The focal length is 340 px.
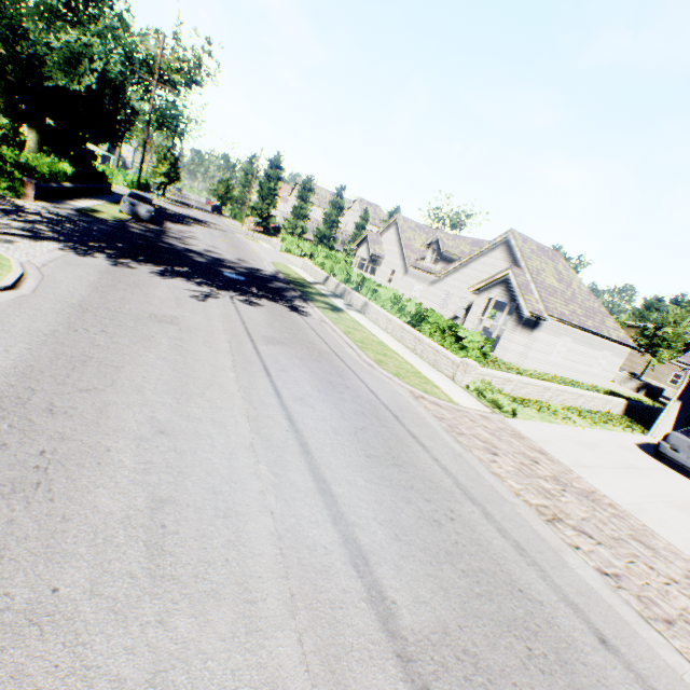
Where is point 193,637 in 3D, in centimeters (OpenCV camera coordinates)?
(-119, 230, 271)

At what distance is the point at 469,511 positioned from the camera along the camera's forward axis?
5488 mm

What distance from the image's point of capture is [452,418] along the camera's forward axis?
8945 millimetres

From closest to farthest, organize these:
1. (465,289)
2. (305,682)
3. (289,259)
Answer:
(305,682)
(465,289)
(289,259)

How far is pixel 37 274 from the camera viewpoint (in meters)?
8.41

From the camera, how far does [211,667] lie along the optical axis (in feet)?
8.47

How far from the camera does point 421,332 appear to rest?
1527 centimetres

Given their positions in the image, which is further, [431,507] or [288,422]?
[288,422]

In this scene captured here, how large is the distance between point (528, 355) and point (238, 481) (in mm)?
20673

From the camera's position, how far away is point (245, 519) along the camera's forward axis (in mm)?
3914

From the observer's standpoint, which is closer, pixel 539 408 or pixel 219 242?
pixel 539 408

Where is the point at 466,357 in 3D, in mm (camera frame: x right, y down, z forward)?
(4579, 468, 13023)

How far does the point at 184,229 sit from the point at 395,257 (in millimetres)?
19556

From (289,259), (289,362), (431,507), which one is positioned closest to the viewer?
(431,507)

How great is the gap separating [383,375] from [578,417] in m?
9.32

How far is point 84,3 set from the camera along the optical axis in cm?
2142

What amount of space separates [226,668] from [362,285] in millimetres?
19162

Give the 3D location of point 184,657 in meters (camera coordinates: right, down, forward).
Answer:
(-1.20, 2.34, 2.59)

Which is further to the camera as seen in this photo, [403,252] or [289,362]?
[403,252]

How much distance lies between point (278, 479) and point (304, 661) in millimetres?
2100

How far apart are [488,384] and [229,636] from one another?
10833mm

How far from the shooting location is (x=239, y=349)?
8.41 metres

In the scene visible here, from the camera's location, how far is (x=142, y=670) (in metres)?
2.44
